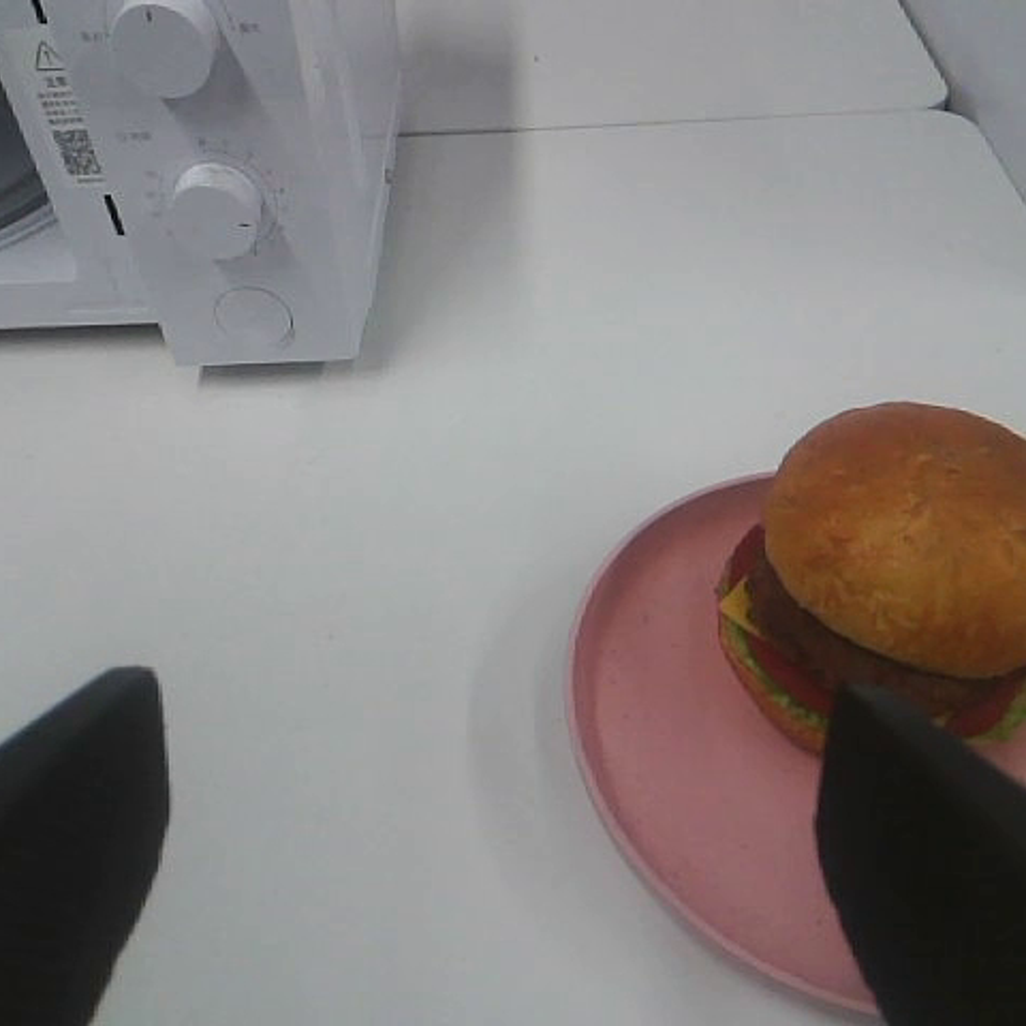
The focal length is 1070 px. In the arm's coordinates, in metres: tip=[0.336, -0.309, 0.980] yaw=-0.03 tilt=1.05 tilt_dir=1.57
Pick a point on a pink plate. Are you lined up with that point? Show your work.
Pink plate: pixel (672, 749)
Spot straight below the gripper: below the image
Error right in the image ≈ 0.053 m
Error up in the image ≈ 0.107 m
Image right, in the arm's axes = (cos(yaw), sin(yaw)) = (cos(-0.03), sin(-0.03)) = (1.000, -0.030)
Image up, in the arm's axes = (-sin(yaw), cos(yaw)) = (0.030, 1.000)
Move = error right * image right + error up * image up = 0.053 * (1.000, -0.030) + 0.107 * (0.030, 1.000) = (0.056, 0.105) m
Target = tip + move = (0.336, -0.309) + (0.056, 0.105) = (0.392, -0.204) m
Length of the move = sqrt(0.056^2 + 0.105^2) = 0.119 m
Lined up (within 0.02 m)? 0.119 >= 0.02, so no
